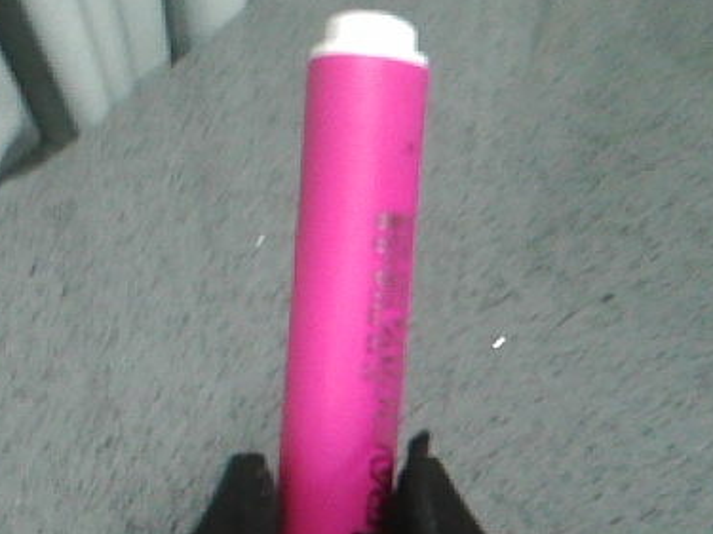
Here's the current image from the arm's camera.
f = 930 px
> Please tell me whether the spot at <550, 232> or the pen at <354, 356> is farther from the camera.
The spot at <550, 232>.
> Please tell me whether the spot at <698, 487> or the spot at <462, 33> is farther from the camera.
The spot at <462, 33>.
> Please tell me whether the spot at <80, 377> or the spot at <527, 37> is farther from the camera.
The spot at <527, 37>.
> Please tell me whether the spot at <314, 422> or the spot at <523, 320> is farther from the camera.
The spot at <523, 320>.
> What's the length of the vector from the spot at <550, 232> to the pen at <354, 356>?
30.2 cm.
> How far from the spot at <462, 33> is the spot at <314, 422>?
43.6 cm.
